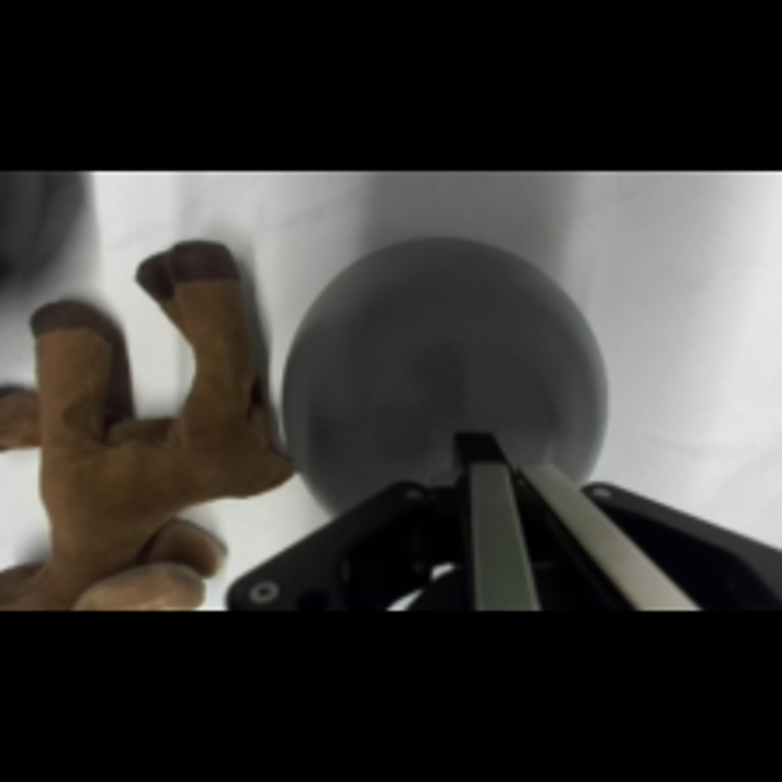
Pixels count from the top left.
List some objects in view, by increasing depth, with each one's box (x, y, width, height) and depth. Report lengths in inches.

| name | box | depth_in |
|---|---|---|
| gray bowl | [283, 241, 324, 272] | 6.8 |
| brown stuffed animal | [0, 241, 293, 370] | 7.6 |

